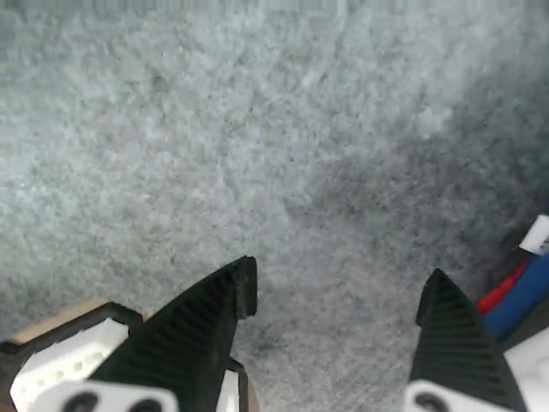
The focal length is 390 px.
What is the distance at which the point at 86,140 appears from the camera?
0.14 meters

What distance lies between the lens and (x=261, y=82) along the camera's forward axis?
0.423 ft

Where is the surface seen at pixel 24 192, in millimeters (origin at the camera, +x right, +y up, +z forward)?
(-98, 5, 148)

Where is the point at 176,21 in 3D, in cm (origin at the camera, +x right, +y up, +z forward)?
(-3.3, 5.8, 12.1)

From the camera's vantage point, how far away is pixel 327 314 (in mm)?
170

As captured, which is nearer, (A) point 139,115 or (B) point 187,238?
(A) point 139,115

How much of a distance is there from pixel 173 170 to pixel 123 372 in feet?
0.26

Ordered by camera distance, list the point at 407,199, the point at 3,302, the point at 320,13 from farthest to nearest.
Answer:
1. the point at 3,302
2. the point at 407,199
3. the point at 320,13

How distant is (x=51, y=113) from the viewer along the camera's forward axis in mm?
134

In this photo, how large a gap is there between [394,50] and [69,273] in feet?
0.50

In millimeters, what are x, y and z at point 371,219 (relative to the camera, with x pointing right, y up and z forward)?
(34, -5, 150)

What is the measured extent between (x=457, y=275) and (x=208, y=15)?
13.6cm

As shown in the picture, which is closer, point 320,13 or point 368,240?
point 320,13

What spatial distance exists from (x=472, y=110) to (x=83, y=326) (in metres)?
0.18

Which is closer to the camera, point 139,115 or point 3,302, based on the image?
point 139,115

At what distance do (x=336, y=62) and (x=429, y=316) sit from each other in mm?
82

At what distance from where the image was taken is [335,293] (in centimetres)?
16.5

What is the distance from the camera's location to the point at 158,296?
16.7cm

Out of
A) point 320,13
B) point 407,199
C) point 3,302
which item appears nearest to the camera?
point 320,13

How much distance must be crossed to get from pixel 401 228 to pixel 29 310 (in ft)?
0.54

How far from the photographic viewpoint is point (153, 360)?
8.3 cm

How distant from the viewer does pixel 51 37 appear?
0.406ft

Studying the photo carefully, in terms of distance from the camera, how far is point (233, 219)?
0.15m
